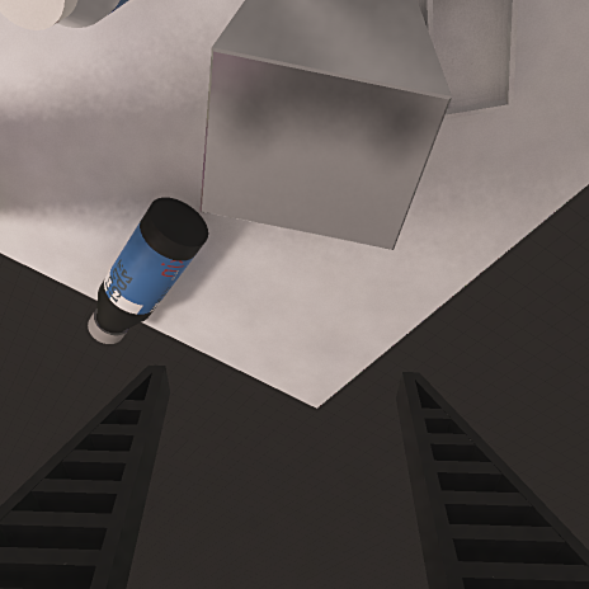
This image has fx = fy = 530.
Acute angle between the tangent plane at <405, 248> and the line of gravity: 90°
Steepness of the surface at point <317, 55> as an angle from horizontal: 90°
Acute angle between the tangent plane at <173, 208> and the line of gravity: 0°
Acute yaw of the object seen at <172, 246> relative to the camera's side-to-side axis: 54°
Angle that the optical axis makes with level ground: 49°
